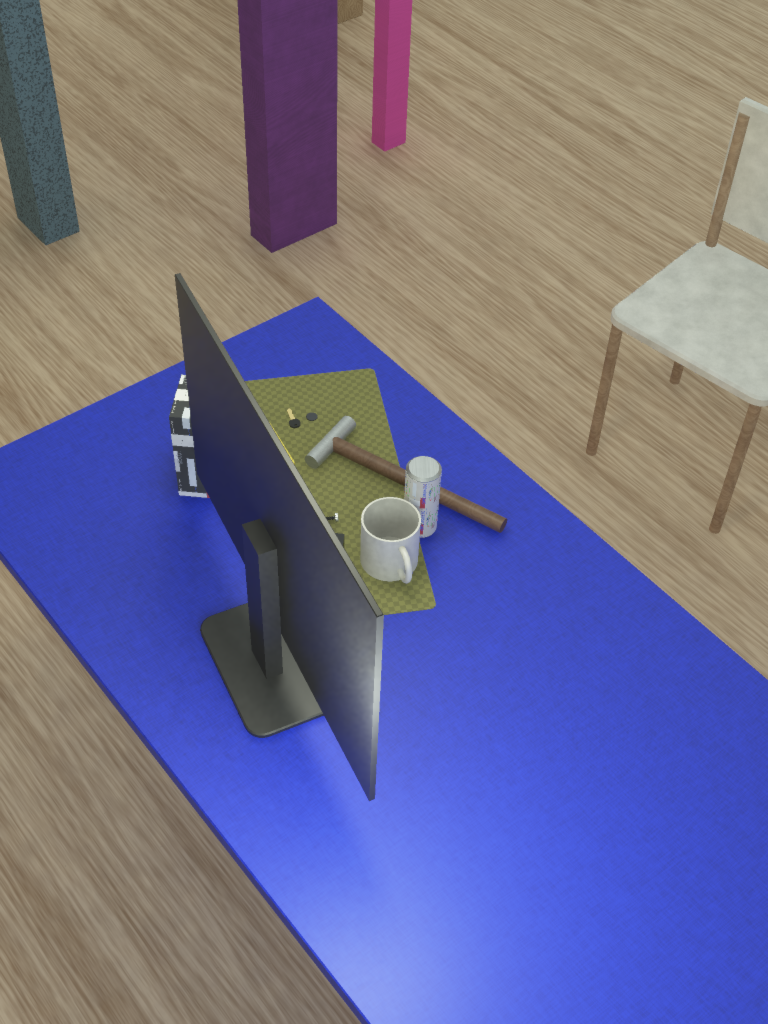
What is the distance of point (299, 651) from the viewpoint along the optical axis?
1.696 meters

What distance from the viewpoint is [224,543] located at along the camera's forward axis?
1.996 m

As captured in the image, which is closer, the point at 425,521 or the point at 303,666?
the point at 303,666

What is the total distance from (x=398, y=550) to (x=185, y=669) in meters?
0.348

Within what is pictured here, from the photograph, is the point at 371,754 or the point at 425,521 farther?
the point at 425,521

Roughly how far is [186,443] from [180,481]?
88mm

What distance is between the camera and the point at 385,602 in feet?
6.325

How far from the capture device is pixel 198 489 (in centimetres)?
204.3

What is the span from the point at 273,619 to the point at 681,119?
3.324 metres

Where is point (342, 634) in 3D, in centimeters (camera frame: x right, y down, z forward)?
(-4.7, 13.7, 146.9)

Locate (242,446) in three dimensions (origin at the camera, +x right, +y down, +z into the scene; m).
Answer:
(-0.176, -0.082, 1.630)

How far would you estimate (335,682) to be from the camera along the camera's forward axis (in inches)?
61.79

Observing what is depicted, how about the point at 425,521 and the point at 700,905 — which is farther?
the point at 425,521

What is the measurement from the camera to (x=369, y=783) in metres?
1.571

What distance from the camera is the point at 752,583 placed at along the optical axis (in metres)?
3.119

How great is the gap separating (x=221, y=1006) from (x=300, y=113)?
7.748ft

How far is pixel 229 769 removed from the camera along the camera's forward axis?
1736 millimetres
